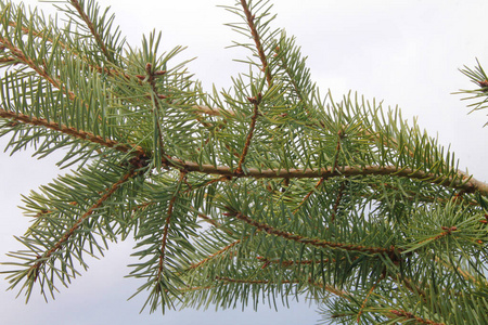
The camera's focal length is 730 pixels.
Q1. how long is the thing, the thin brown stick at (312,241)
(Unit: metres) Digits only.
A1. 0.14

Q2. What's the z-distance of the curved branch at (343,172) from the camera? (Unit: metres) Digits only.
A2. 0.59

Q3. What's the depth to the thin brown stick at (312,241)? (Unit: metres) Digits only.
A3. 0.60

